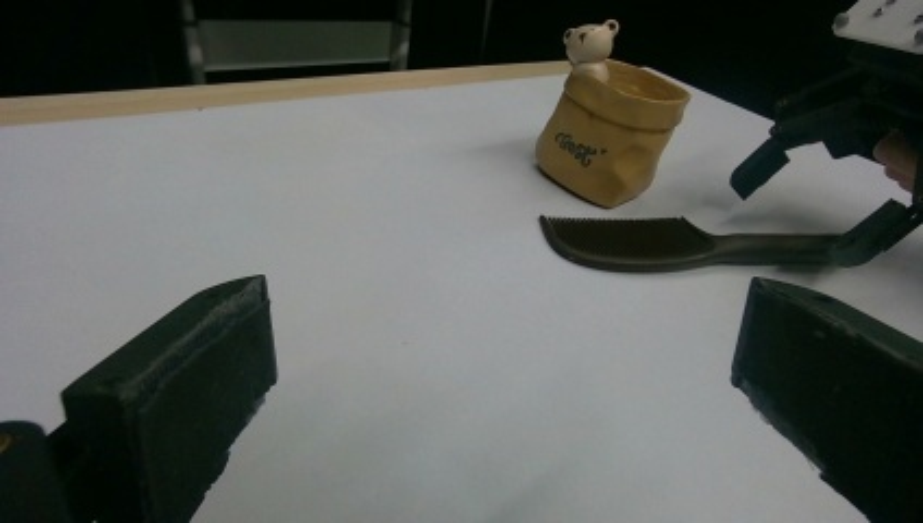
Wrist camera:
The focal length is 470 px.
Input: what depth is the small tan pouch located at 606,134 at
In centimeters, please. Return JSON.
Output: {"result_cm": 29.6}
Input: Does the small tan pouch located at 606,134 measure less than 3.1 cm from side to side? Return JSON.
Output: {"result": false}
